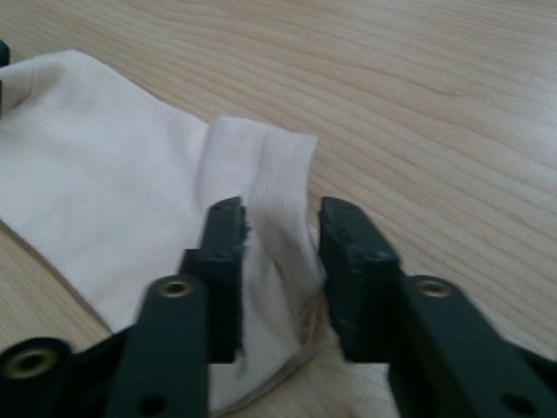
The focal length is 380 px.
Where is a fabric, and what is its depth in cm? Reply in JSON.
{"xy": [100, 169], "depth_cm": 15.3}
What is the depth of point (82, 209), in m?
0.140
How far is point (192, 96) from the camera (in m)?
0.183
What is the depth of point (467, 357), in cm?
5.3
